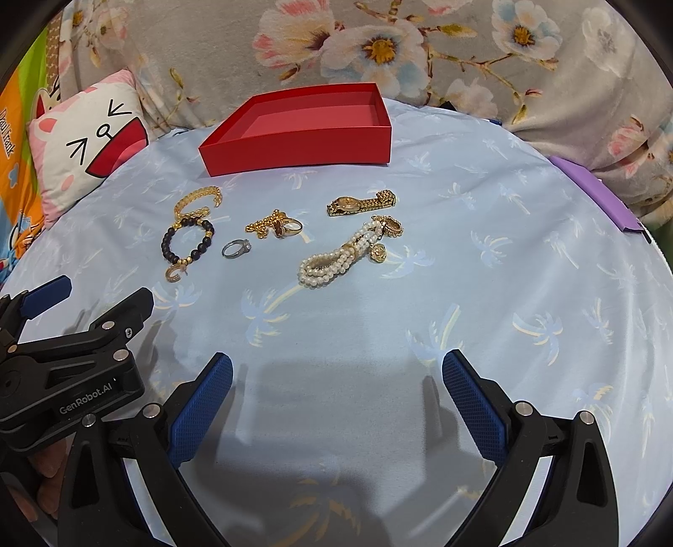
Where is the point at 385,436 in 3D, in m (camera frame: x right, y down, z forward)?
(0.022, 0.073, 0.107)

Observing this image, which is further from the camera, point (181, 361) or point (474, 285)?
point (474, 285)

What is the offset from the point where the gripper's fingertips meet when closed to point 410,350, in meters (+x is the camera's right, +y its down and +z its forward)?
(0.039, 0.001, 0.008)

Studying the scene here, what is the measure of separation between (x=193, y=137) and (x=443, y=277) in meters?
0.552

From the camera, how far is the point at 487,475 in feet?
0.281

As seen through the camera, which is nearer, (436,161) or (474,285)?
(474,285)

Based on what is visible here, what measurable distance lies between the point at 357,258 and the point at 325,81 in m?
0.493

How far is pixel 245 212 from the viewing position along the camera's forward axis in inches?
9.29

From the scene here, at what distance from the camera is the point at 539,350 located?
0.417ft

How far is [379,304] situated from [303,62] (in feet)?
1.786

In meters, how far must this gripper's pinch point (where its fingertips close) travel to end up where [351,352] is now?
0.011

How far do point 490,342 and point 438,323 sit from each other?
35mm

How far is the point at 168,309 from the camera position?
15.9 cm

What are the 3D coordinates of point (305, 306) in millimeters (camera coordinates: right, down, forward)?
(-20, 15, 160)

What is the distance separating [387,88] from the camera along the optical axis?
1.436 ft

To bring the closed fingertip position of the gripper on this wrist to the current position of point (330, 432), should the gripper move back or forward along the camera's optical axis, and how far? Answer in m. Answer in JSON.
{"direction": "back", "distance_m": 0.020}

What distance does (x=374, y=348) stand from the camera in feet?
0.457

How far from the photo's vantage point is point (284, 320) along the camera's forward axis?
0.503 ft

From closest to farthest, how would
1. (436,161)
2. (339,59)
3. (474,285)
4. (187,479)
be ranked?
1. (187,479)
2. (474,285)
3. (436,161)
4. (339,59)

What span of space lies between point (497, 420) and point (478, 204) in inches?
9.27

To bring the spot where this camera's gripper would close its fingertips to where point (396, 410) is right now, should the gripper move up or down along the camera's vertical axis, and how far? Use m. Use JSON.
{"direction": "down", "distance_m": 0.026}

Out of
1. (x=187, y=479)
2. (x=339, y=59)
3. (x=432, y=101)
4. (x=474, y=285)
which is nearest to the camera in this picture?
(x=187, y=479)

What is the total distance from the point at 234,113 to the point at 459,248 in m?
0.405

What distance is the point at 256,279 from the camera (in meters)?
0.176

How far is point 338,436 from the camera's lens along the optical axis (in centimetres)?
10.8

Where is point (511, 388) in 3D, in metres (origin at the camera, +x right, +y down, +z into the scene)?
(0.098, 0.059, 0.115)
